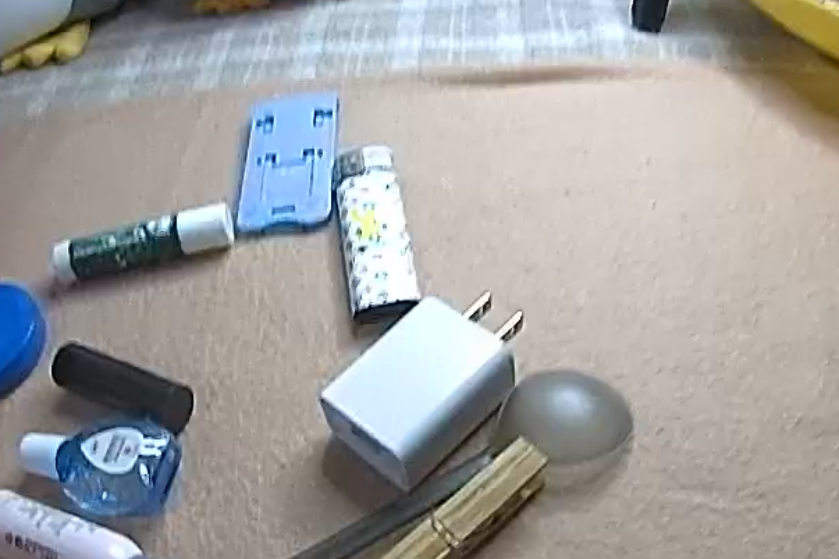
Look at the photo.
**Which direction, left or right, would the wooden clothespin need to go to end up on the other side of the pink tube as seen by the camera?**
Left.

**If the camera had to face away from the blue stand at pixel [284, 160], which way would it rotate, left or right?**
Right.

**As a shutter curtain closes across the frame starting from the left, which is hidden last, the pink tube or the white charger?**
The white charger.

**Which way should the blue stand at pixel [284, 160] slide to get farther from the centre of the photo, right or left?**
Left.

